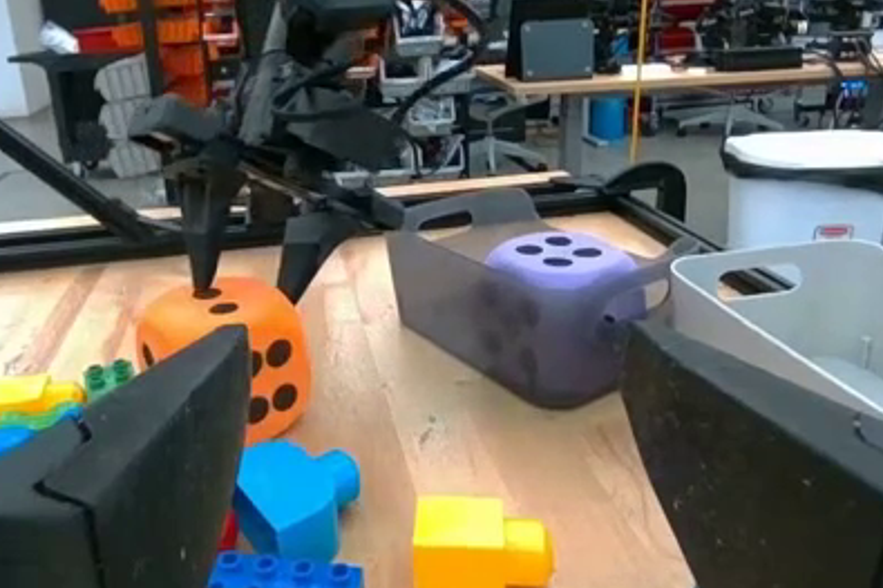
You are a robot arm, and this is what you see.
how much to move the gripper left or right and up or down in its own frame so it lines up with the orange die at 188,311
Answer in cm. left by 11 centimetres, down by 13 centimetres
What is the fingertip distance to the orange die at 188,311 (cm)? 31 centimetres
